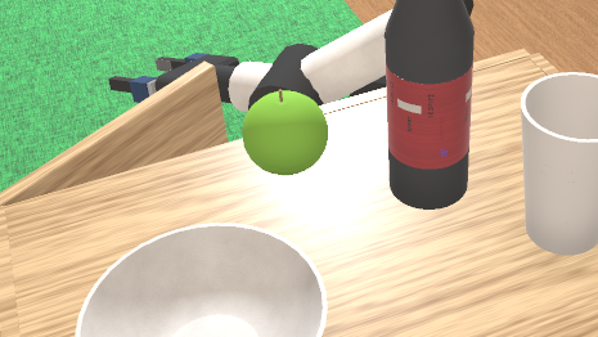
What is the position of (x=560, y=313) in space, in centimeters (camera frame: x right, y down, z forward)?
(16.9, 9.4, 56.5)

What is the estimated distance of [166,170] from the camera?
709 millimetres

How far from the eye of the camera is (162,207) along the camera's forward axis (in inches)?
26.58

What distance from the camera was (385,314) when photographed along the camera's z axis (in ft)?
1.895

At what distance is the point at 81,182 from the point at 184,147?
0.386 feet

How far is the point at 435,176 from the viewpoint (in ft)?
2.054

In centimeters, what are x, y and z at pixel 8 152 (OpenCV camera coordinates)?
(-41.3, -2.3, 124.3)

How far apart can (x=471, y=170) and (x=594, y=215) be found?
123 millimetres

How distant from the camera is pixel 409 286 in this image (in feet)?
1.949

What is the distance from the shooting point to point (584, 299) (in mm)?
572

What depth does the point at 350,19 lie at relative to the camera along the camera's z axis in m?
1.436

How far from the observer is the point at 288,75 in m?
0.880

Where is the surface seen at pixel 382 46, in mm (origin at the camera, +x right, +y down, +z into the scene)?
(83, -121, 860)

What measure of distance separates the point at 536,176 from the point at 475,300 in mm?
92

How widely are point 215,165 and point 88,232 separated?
0.114m

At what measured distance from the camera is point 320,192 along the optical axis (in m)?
0.673
